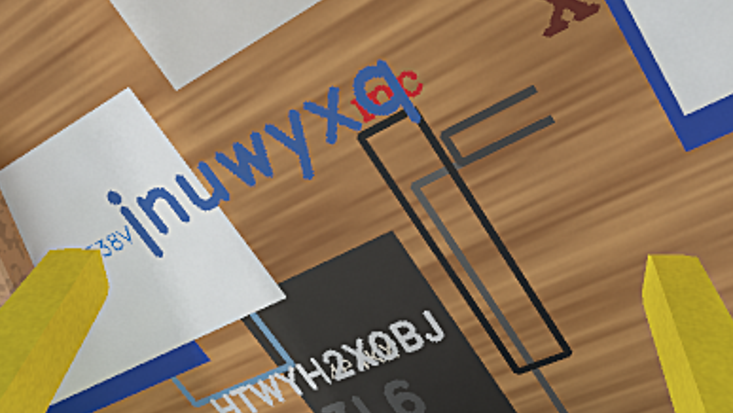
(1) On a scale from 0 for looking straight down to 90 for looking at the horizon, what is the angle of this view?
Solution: 32°
